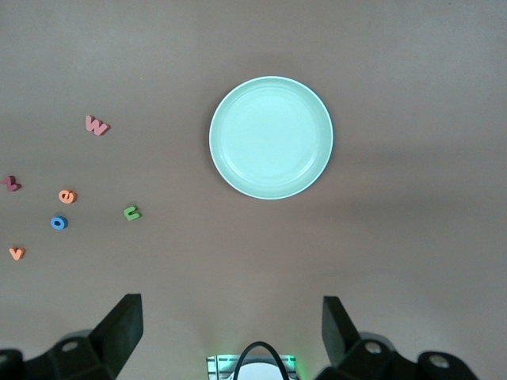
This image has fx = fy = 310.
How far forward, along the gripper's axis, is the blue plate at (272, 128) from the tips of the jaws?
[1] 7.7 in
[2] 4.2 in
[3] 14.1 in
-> 3
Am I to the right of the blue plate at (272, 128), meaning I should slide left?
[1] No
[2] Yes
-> 1
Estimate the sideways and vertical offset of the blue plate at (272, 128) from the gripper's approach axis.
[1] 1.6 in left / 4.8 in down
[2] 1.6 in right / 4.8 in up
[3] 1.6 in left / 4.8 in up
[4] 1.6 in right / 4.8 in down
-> 2
